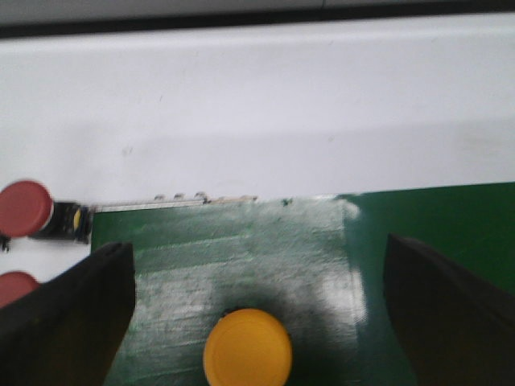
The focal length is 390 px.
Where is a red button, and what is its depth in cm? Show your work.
Location: (26, 201)
Opposite edges: (26, 180), (26, 235)
Apparent span = 235 - 180 = 55 px
Physical span: about 3.6 cm
Distance from the camera = focal length * physical span / apparent span = 390 * 3.6 / 55 = 25.5 cm
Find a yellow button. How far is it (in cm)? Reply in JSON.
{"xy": [253, 338], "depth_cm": 17.7}
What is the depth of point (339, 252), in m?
0.251
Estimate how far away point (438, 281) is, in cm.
8.7
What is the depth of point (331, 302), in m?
0.243
